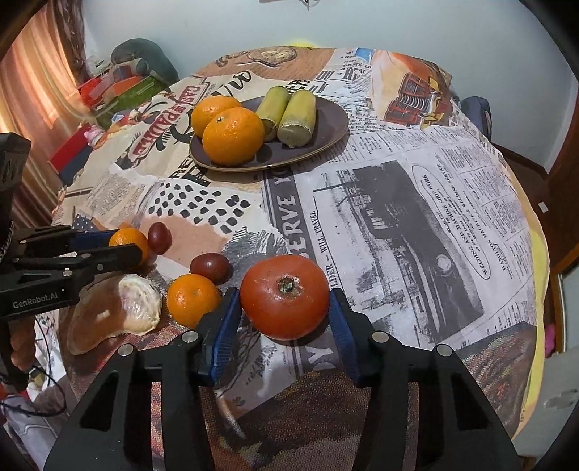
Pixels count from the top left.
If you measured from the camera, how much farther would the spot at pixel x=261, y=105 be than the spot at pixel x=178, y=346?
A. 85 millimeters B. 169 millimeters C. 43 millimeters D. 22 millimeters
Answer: B
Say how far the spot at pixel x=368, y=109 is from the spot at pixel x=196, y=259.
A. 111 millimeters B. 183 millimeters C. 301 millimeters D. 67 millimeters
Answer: C
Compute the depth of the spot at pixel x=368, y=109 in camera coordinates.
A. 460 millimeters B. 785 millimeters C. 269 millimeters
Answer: C
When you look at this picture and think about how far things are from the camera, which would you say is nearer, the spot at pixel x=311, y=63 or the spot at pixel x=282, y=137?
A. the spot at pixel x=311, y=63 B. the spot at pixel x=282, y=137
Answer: B
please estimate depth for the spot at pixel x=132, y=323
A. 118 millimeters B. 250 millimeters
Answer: A
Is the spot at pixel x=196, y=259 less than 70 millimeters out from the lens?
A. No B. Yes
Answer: A
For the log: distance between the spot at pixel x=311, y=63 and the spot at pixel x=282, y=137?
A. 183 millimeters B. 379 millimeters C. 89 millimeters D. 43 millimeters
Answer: B
